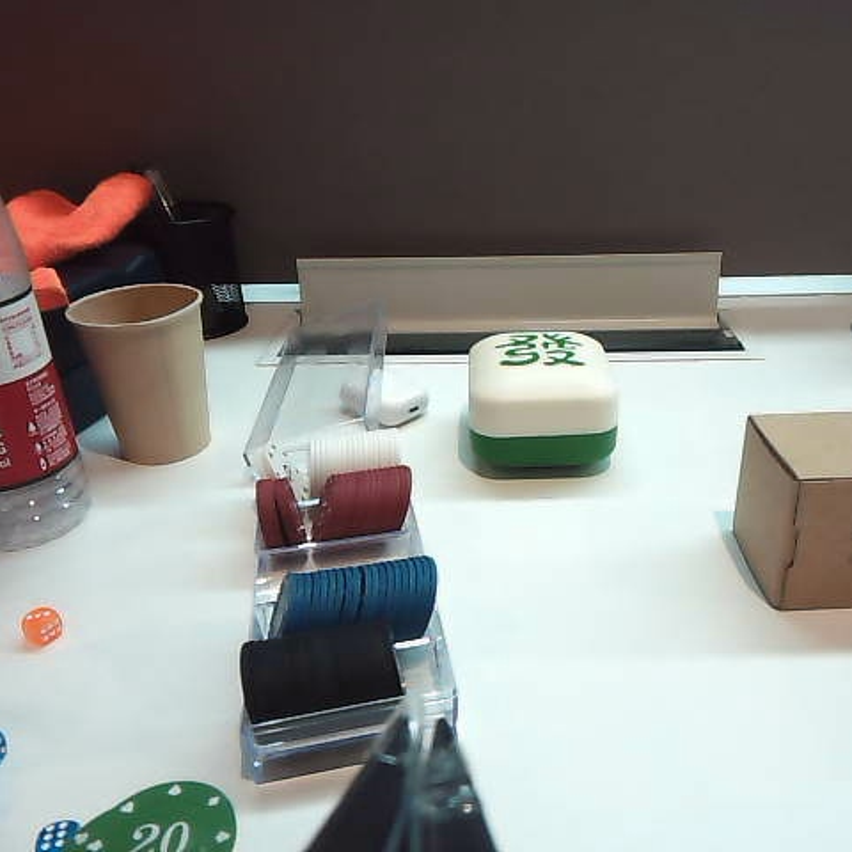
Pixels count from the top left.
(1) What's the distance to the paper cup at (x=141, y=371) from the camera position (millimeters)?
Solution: About 463 millimeters.
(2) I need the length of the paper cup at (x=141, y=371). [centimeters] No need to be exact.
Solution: About 11 centimeters.
